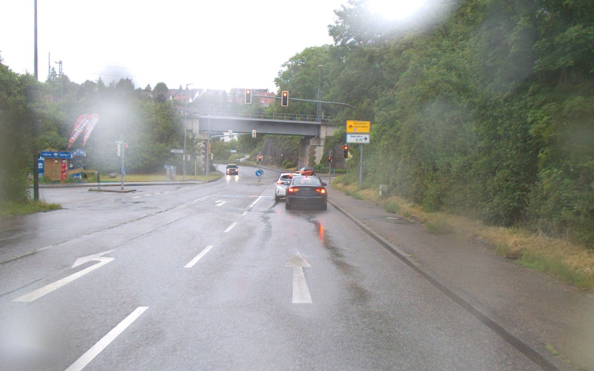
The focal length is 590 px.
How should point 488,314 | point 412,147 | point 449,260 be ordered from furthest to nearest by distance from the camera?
point 412,147 → point 449,260 → point 488,314

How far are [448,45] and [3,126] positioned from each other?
17771mm

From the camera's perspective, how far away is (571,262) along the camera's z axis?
376 inches

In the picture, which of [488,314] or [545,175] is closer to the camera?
[488,314]

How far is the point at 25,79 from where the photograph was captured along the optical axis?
73.3ft

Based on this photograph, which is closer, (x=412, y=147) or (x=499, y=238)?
(x=499, y=238)

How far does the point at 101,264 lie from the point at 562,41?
9.68m

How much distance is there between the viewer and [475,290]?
762 centimetres

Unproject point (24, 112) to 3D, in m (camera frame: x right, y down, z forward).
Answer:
(-10.12, -2.60, 22.28)

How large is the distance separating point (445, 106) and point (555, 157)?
7989 mm

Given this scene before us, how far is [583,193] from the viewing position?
10442mm

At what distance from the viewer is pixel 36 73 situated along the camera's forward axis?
79.3ft

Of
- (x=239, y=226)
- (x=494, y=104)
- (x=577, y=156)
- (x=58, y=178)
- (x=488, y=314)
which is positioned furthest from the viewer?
(x=58, y=178)

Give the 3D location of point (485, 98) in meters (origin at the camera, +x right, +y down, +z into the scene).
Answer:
(5.22, -2.28, 16.25)

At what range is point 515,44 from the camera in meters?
12.6

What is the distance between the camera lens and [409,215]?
21986 mm

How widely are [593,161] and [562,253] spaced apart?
1.92 m

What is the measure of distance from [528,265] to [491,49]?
645 cm

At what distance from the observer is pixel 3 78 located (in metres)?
19.8

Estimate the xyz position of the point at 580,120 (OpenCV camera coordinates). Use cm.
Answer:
(570, -124, 1178)

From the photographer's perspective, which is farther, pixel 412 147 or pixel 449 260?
pixel 412 147

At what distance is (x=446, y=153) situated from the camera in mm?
20336

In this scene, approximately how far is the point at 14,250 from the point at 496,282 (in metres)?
8.89
